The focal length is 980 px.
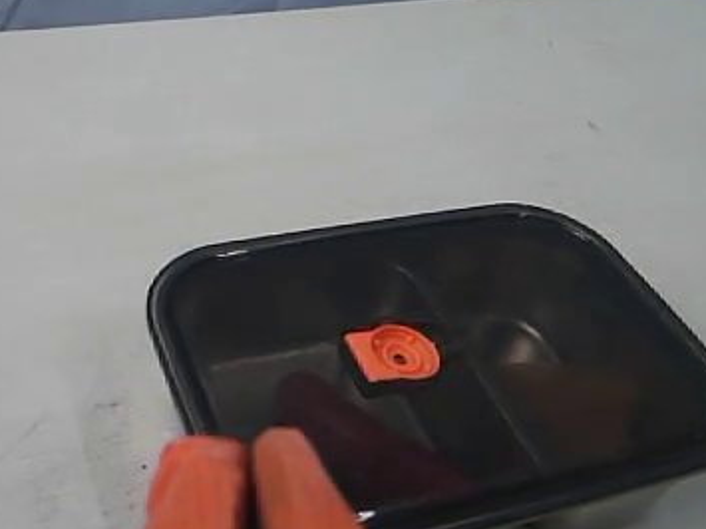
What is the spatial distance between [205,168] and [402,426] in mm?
216

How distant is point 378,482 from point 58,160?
270 mm

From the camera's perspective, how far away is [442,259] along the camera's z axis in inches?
18.60

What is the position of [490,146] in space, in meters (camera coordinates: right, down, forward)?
(0.087, -0.076, 0.641)

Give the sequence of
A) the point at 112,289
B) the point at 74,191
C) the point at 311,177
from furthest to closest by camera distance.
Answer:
1. the point at 311,177
2. the point at 74,191
3. the point at 112,289

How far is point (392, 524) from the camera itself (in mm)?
331

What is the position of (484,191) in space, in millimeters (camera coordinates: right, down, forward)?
(78, -44, 601)

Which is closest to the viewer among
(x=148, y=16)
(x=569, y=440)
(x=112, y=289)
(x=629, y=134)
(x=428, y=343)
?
(x=428, y=343)

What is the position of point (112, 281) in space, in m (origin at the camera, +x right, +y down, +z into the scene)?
(-0.120, 0.009, 0.480)

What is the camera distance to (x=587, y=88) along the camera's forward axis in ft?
2.365

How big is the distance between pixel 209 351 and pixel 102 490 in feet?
0.268

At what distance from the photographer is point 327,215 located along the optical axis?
55.4 centimetres

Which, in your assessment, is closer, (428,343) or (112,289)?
(428,343)

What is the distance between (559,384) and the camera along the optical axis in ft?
1.489

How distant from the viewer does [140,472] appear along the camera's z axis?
402 millimetres

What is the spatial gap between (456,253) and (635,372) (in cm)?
9.4

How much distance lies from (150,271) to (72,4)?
0.318m

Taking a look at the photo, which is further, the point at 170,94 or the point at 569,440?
the point at 170,94

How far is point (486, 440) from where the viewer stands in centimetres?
40.3

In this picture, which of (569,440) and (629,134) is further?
(629,134)

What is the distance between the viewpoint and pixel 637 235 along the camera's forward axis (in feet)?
1.965

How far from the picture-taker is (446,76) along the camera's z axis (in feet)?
2.282

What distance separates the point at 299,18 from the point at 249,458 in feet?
2.119
